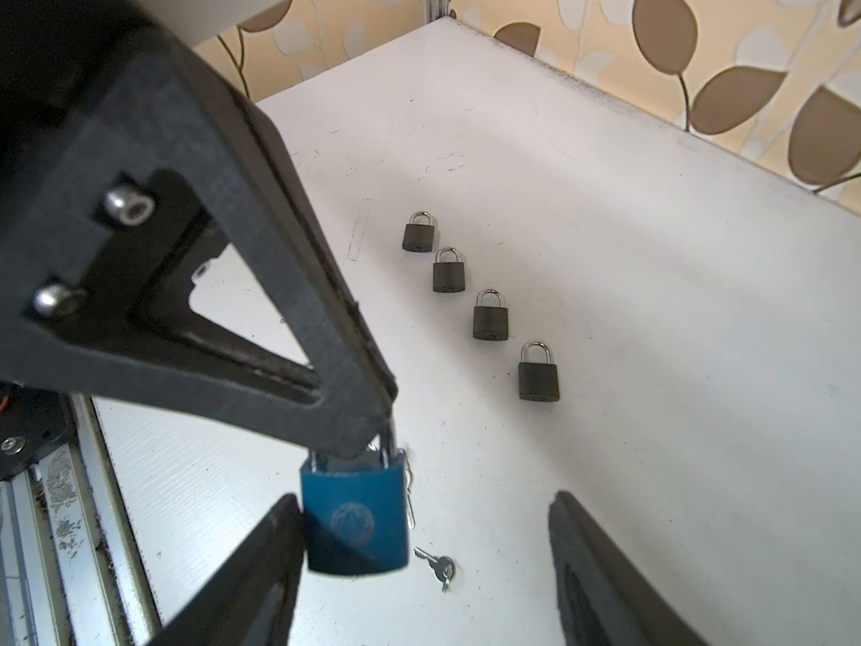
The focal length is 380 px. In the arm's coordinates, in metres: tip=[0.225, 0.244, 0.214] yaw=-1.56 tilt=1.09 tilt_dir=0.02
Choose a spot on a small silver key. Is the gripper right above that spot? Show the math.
Small silver key: pixel (441, 564)
Where the gripper would land: (423, 514)
Offset right in the image ~ 0.007 m
Offset up in the image ~ -0.001 m
Image right, in the arm's axes = (cos(yaw), sin(yaw)) = (cos(-1.56), sin(-1.56)) = (0.011, -1.000)
Image up, in the arm's axes = (-sin(yaw), cos(yaw)) = (1.000, 0.011)
Move = offset right * image right + offset up * image up = 0.007 * (0.011, -1.000) + (-0.001) * (1.000, 0.011) = (-0.001, -0.007) m
Target = tip + move = (0.225, 0.244) + (-0.001, -0.007) = (0.224, 0.237) m
Length of the move = sqrt((-0.001)**2 + (-0.007)**2) = 0.007 m
Lined up (within 0.02 m)? 0.007 < 0.02, so yes
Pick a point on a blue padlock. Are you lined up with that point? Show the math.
Blue padlock: pixel (355, 491)
Where the gripper would land: (423, 514)
Offset right in the image ~ -0.015 m
Offset up in the image ~ 0.002 m
Image right, in the arm's axes = (cos(yaw), sin(yaw)) = (cos(-1.56), sin(-1.56)) = (0.011, -1.000)
Image up, in the arm's axes = (-sin(yaw), cos(yaw)) = (1.000, 0.011)
Move = offset right * image right + offset up * image up = -0.015 * (0.011, -1.000) + 0.002 * (1.000, 0.011) = (0.002, 0.015) m
Target = tip + move = (0.225, 0.244) + (0.002, 0.015) = (0.227, 0.259) m
Length of the move = sqrt(0.002**2 + 0.015**2) = 0.015 m
Lined up (within 0.02 m)? 0.015 < 0.02, so yes
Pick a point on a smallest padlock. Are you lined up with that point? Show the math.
Smallest padlock: pixel (449, 275)
Where the gripper would land: (423, 514)
Offset right in the image ~ 0.022 m
Offset up in the image ~ 0.224 m
Image right, in the arm's axes = (cos(yaw), sin(yaw)) = (cos(-1.56), sin(-1.56)) = (0.011, -1.000)
Image up, in the arm's axes = (-sin(yaw), cos(yaw)) = (1.000, 0.011)
Move = offset right * image right + offset up * image up = 0.022 * (0.011, -1.000) + 0.224 * (1.000, 0.011) = (0.224, -0.020) m
Target = tip + move = (0.225, 0.244) + (0.224, -0.020) = (0.449, 0.224) m
Length of the move = sqrt(0.224**2 + (-0.020)**2) = 0.225 m
Lined up (within 0.02 m)? 0.225 >= 0.02, so no
